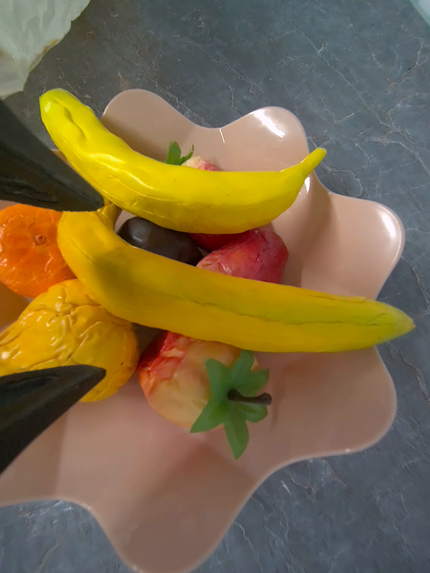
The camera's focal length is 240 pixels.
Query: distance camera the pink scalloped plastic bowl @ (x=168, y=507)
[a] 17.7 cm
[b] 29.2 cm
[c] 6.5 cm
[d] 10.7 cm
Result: d
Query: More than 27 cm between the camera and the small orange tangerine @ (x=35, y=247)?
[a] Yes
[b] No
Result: b
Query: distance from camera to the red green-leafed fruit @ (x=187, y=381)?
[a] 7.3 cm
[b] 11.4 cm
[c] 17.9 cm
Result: b
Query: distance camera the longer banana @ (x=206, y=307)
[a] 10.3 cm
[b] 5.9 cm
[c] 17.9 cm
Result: a
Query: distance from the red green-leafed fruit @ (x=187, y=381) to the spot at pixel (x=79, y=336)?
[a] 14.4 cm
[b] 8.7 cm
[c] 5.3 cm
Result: c
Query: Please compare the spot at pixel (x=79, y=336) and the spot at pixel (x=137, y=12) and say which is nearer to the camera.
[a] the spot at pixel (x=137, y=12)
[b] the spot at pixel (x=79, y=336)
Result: b
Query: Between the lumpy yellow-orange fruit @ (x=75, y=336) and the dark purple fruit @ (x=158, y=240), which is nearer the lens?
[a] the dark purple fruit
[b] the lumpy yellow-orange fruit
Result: b
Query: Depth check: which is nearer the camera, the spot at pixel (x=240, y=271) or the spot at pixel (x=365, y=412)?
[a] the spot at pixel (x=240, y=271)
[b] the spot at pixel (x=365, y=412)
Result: b
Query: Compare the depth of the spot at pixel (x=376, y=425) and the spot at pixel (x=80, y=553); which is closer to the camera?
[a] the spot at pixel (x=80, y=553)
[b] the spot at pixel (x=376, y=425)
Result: b
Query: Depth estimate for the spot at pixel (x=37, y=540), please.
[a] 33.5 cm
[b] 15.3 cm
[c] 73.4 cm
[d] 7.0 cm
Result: b
